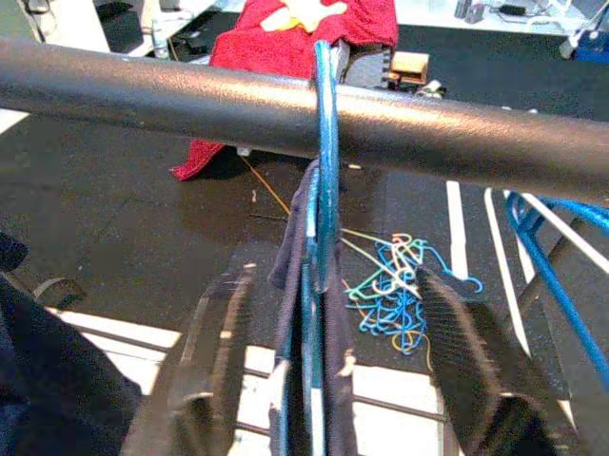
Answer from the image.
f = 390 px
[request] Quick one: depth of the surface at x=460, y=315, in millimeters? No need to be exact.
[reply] 84 mm
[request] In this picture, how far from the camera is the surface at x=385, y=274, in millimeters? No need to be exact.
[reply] 1179 mm
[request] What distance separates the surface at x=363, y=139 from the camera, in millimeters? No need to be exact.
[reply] 118 mm
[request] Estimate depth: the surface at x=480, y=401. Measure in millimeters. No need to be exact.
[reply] 73 mm
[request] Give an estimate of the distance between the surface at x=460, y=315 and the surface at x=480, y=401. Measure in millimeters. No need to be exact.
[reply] 18 mm
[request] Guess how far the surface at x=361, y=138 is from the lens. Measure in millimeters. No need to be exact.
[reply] 118 mm
